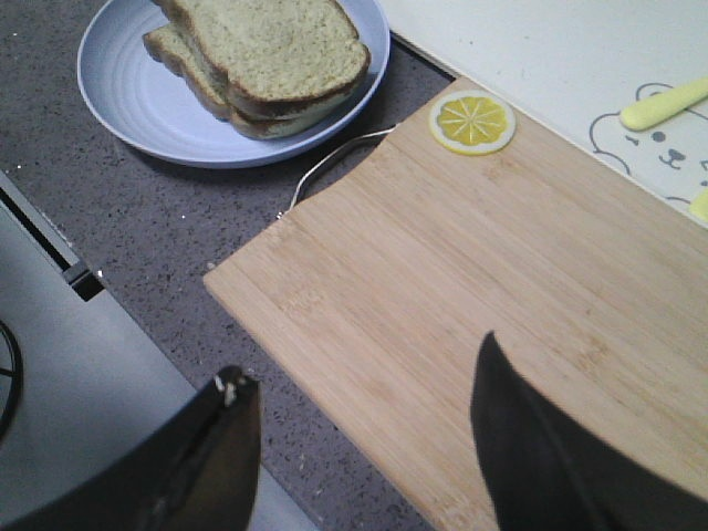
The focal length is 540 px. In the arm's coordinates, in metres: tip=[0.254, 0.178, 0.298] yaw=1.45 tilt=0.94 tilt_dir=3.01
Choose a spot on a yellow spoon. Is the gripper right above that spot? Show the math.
Yellow spoon: at (649, 111)
Spot straight below the gripper: (358, 523)
Error right in the picture ~ 0.211 m
Error up in the picture ~ 0.259 m
Picture right, in the arm's axes = (cos(yaw), sin(yaw)) = (cos(1.45), sin(1.45)) = (0.121, 0.993)
Picture up, in the arm's axes = (-sin(yaw), cos(yaw)) = (-0.993, 0.121)
Move = error right * picture right + error up * picture up = 0.211 * (0.121, 0.993) + 0.259 * (-0.993, 0.121) = (-0.232, 0.241) m
Target = tip + move = (0.254, 0.178) + (-0.232, 0.241) = (0.022, 0.419) m
Length of the move = sqrt((-0.232)**2 + 0.241**2) = 0.335 m
Lined up (within 0.02 m)? 0.335 >= 0.02, so no
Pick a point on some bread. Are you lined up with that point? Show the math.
Bread: at (281, 60)
Spot straight below the gripper: (358, 523)
Error right in the picture ~ -0.046 m
Error up in the picture ~ 0.264 m
Picture right, in the arm's axes = (cos(yaw), sin(yaw)) = (cos(1.45), sin(1.45)) = (0.121, 0.993)
Picture up, in the arm's axes = (-sin(yaw), cos(yaw)) = (-0.993, 0.121)
Move = error right * picture right + error up * picture up = -0.046 * (0.121, 0.993) + 0.264 * (-0.993, 0.121) = (-0.268, -0.014) m
Target = tip + move = (0.254, 0.178) + (-0.268, -0.014) = (-0.014, 0.164) m
Length of the move = sqrt((-0.268)**2 + (-0.014)**2) = 0.268 m
Lined up (within 0.02 m)? 0.268 >= 0.02, so no
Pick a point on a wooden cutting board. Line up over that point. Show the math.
Wooden cutting board: at (372, 292)
Spot straight below the gripper: (358, 523)
Error right in the picture ~ 0.010 m
Error up in the picture ~ 0.115 m
Picture right, in the arm's axes = (cos(yaw), sin(yaw)) = (cos(1.45), sin(1.45)) = (0.121, 0.993)
Picture up, in the arm's axes = (-sin(yaw), cos(yaw)) = (-0.993, 0.121)
Move = error right * picture right + error up * picture up = 0.010 * (0.121, 0.993) + 0.115 * (-0.993, 0.121) = (-0.113, 0.024) m
Target = tip + move = (0.254, 0.178) + (-0.113, 0.024) = (0.141, 0.202) m
Length of the move = sqrt((-0.113)**2 + 0.024**2) = 0.116 m
Already lined up (within 0.02 m)? 0.116 >= 0.02, so no
